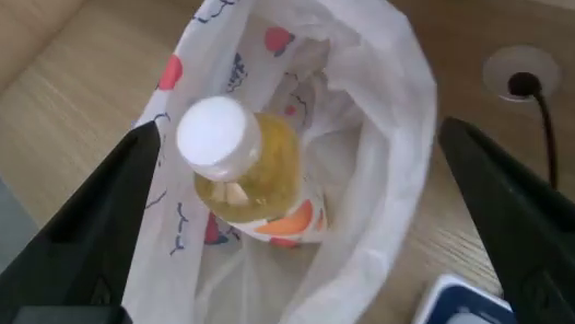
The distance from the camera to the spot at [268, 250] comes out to 30.6 cm.
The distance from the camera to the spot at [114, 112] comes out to 42.7 cm.
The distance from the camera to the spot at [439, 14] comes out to 37.4 cm.
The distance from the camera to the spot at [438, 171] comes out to 30.9 cm.
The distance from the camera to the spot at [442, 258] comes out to 27.7 cm.
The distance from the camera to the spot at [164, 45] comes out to 45.8 cm.
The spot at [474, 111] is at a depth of 32.3 cm.
